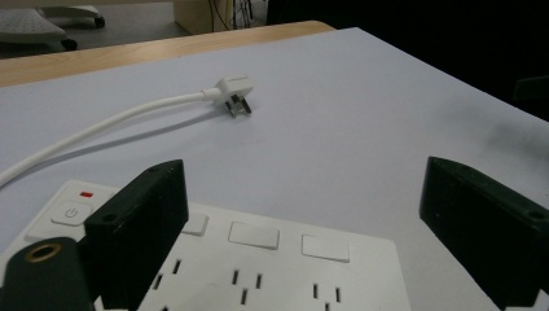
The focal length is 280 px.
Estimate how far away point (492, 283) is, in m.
0.073
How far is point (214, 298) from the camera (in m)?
0.139
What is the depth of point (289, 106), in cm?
32.0
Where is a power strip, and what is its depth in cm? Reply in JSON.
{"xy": [250, 262], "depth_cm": 15.6}
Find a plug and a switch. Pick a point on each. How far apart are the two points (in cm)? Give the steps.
Plug: at (235, 86), depth ≈ 26.9 cm
Switch: at (250, 235), depth ≈ 16.8 cm
Offset in the image plane ≈ 11.6 cm
Depth offset = 26.9 - 16.8 = 10.1 cm
Straight-line distance = sqrt(offset in the image plane^2 + depth offset^2) = sqrt(11.6^2 + 10.1^2) = 15.4 cm
